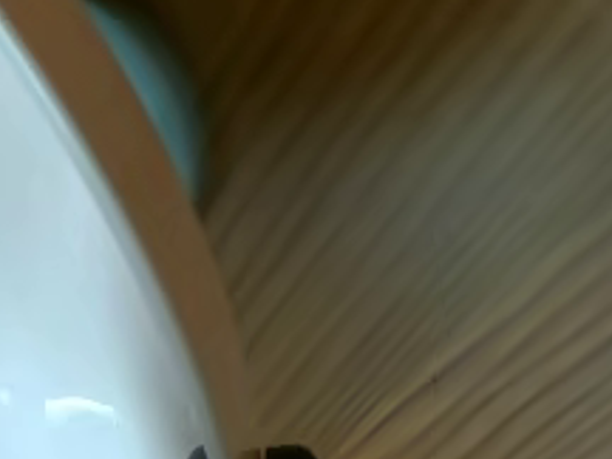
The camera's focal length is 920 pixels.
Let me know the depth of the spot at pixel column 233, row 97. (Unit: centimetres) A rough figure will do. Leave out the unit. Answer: 30
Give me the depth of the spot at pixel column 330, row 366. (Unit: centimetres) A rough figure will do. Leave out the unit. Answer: 33
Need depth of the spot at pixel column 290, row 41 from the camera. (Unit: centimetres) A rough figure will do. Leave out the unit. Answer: 28
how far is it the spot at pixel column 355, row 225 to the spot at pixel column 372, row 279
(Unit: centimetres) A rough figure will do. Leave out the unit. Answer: 2
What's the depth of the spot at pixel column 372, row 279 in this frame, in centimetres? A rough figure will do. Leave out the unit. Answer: 31
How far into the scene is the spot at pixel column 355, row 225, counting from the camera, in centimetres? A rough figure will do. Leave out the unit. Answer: 30
